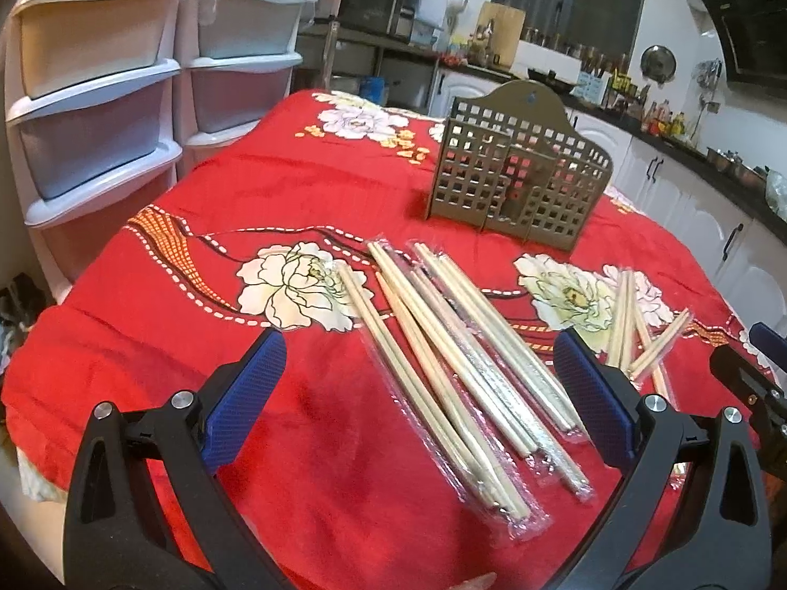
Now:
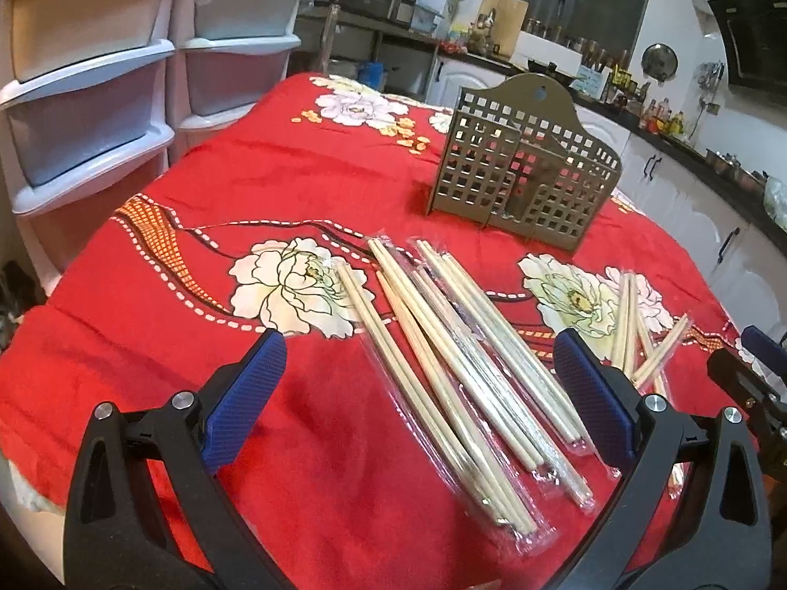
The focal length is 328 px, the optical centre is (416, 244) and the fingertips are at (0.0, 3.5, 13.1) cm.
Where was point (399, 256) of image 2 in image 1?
[398, 258]
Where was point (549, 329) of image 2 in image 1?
[544, 324]
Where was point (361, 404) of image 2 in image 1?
[359, 395]
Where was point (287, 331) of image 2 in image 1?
[290, 325]
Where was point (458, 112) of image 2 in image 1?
[451, 121]
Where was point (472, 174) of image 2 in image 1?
[467, 179]
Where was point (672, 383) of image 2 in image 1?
[672, 375]
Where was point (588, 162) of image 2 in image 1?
[581, 163]
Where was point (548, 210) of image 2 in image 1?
[543, 211]
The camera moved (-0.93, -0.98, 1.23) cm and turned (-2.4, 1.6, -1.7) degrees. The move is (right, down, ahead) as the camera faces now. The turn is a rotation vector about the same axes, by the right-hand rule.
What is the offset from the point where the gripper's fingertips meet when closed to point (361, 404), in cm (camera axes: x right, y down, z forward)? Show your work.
In image 1: (359, 395)
Lens distortion: too large to triangulate
Depth ~ 14.5 cm
Right of the camera ~ -2.7 cm
Down from the camera ~ 7.8 cm
From the fingertips = (right, down, depth) - fingertips = (-2.7, 7.8, 14.5) - (0.0, 3.5, 13.1) = (-2.7, 4.3, 1.4) cm
Would closing now pinch that exact spot? no
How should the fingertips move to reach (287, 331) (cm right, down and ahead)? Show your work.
In image 1: (290, 325)
Lens distortion: small
Corrected for the turn = (290, 325) rotated by (2.4, -1.6, 1.7) degrees = (278, 307)
Parallax in y = 307 - 331 = -24 px
Pixels from centre = 307 - 244 = 63 px
Depth = (focal length * move down - pixels from centre * move ahead) / parallax = (328 * (-0.98) - 63 * 1.23) / (-24) = (-321.44 - 77.49) / (-24) = -398.93 / (-24) = 16.6 cm
Right of the camera ~ -7.1 cm
Down from the camera ~ 4.8 cm
From the fingertips = (right, down, depth) - fingertips = (-7.1, 4.8, 16.6) - (0.0, 3.5, 13.1) = (-7.1, 1.3, 3.5) cm
Would closing now pinch that exact spot? no
